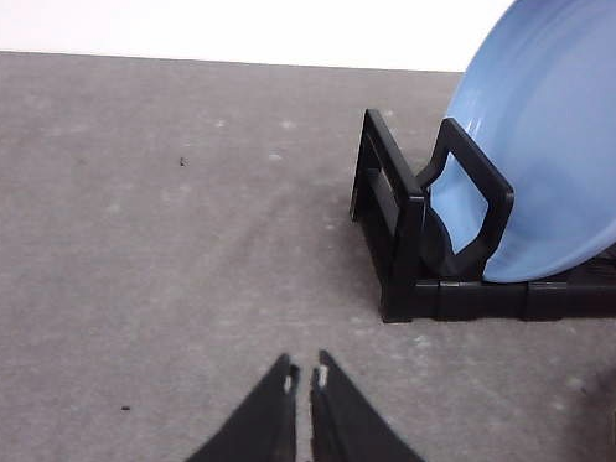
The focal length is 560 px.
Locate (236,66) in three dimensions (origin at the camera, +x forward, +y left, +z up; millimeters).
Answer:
(689, 88, 201)

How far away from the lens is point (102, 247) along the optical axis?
13.85 inches

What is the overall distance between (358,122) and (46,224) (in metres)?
0.314

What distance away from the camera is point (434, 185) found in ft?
1.278

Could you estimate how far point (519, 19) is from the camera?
0.376 meters

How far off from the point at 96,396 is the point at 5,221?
0.174 metres

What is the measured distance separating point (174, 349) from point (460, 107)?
262 millimetres

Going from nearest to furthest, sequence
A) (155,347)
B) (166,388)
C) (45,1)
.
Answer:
(166,388)
(155,347)
(45,1)

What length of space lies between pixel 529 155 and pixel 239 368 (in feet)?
0.723

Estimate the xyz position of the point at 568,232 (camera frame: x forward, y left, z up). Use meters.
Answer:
(0.296, -0.136, -0.001)

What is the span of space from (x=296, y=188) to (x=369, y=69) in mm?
343

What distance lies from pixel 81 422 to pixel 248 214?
19.0cm

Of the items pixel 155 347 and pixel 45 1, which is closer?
pixel 155 347

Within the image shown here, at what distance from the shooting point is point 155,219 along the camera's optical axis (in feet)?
1.254

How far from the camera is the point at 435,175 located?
38.3 cm

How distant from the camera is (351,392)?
0.343 ft

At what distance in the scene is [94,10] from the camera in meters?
0.658

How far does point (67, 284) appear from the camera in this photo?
31.9cm

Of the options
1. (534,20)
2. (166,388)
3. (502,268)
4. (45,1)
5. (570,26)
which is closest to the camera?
(166,388)

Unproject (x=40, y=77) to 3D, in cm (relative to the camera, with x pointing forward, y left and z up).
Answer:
(60.3, 28.5, 16.4)

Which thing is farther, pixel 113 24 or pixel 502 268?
pixel 113 24

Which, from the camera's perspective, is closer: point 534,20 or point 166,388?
point 166,388

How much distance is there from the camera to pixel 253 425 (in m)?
0.091
